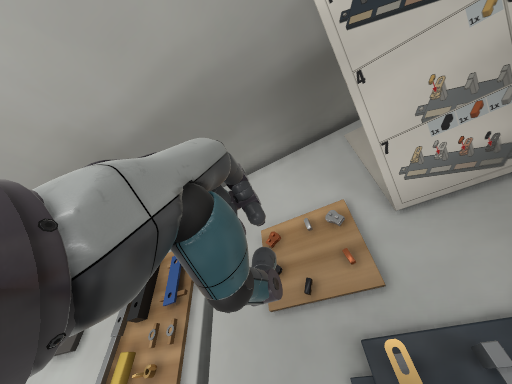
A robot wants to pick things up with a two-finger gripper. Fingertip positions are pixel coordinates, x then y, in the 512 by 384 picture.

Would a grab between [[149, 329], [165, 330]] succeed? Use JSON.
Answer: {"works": true}

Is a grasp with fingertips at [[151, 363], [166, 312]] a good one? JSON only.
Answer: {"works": false, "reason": "slips"}

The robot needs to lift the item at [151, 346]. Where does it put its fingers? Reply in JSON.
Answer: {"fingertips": [[146, 338], [164, 332]]}

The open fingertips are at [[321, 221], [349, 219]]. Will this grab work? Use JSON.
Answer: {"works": true}

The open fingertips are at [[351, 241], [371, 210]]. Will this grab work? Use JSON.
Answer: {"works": false, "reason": "misses"}

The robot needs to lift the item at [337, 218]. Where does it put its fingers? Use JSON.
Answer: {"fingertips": [[328, 231], [341, 205]]}

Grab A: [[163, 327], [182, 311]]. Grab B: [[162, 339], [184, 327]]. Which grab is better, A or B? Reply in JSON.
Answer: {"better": "B", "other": "slips"}

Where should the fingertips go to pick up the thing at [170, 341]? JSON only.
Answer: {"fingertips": [[164, 336], [181, 325]]}

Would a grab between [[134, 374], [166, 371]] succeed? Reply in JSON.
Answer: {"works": true}

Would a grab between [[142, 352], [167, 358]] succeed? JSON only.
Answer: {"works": false, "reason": "slips"}

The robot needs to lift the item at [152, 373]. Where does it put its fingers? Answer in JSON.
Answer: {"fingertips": [[131, 383], [170, 359]]}

